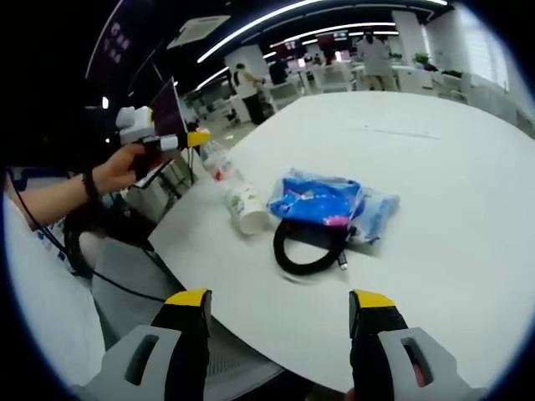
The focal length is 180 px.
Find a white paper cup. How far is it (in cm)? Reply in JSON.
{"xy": [244, 204], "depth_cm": 29.5}
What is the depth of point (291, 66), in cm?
263.7
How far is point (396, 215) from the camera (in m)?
0.236
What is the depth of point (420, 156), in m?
0.295
